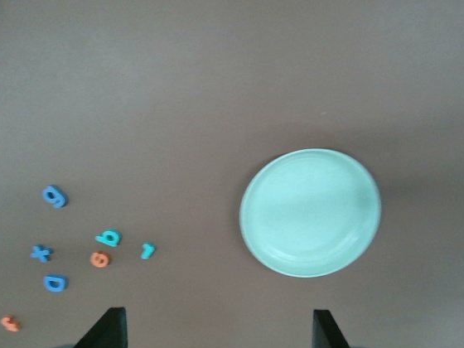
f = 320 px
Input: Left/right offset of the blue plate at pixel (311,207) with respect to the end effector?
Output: Just about 11.3 centimeters to the right.
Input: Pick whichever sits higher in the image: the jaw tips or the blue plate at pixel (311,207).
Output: The blue plate at pixel (311,207) is higher in the image.
